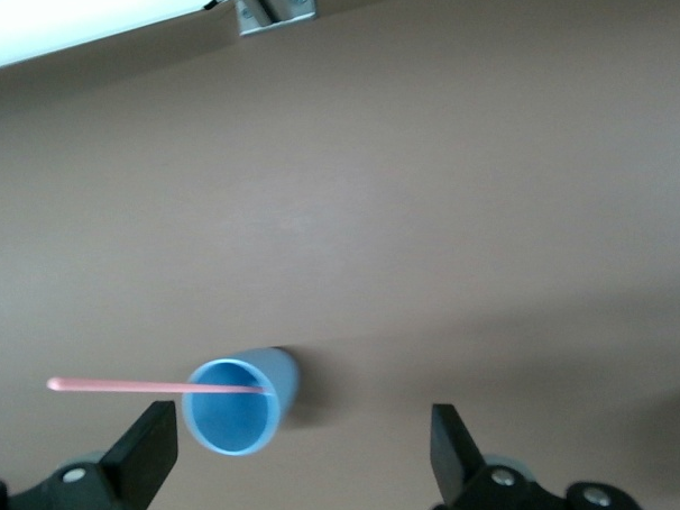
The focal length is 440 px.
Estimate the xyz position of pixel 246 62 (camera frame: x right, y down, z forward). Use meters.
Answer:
(-0.100, -0.205, 0.459)

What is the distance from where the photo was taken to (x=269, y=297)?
1.486 ft

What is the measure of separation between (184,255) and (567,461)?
431 millimetres

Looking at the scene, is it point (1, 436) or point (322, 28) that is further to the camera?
point (1, 436)

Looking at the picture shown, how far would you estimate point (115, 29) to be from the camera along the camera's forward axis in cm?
48.8

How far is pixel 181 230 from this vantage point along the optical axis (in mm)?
472

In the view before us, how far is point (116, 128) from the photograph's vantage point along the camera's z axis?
0.487 metres

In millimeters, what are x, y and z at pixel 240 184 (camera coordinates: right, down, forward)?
(-105, -74, 459)

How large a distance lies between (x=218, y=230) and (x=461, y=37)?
12.30 inches

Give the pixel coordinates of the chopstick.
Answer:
(134, 383)

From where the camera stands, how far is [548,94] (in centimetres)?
40.4

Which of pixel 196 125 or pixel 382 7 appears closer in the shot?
pixel 382 7

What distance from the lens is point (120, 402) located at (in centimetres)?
48.5

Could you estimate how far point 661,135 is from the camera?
386mm

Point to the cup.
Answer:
(236, 407)

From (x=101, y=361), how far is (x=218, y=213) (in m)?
0.219

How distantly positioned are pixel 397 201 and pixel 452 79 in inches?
5.08

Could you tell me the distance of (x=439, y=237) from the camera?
1.383 feet

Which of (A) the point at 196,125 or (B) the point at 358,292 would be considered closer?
(B) the point at 358,292
